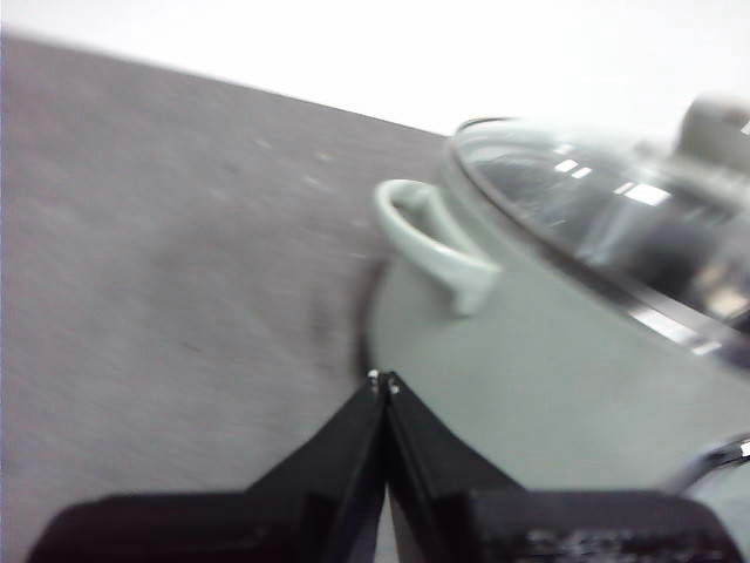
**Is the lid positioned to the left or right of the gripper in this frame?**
Right

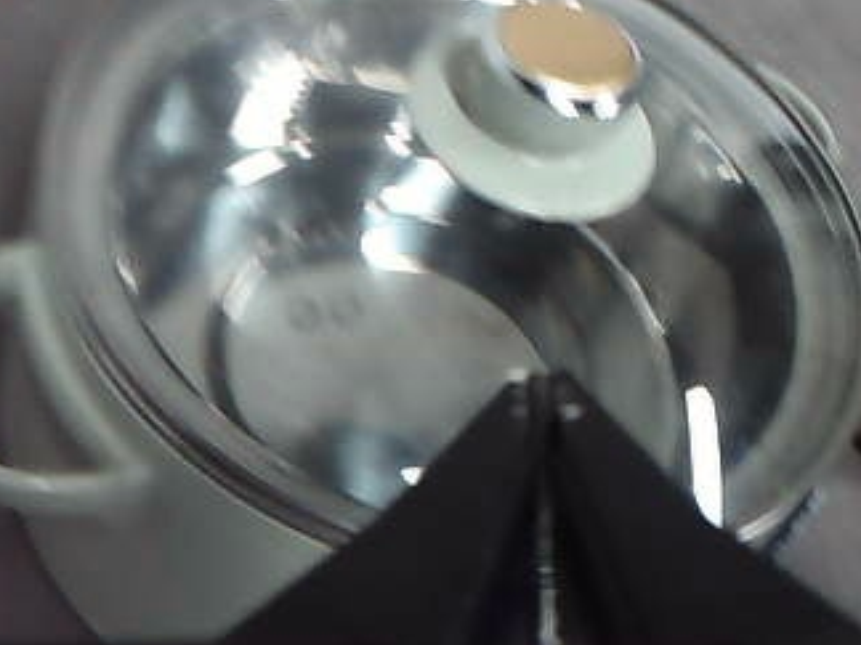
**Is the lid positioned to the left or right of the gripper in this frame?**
Left

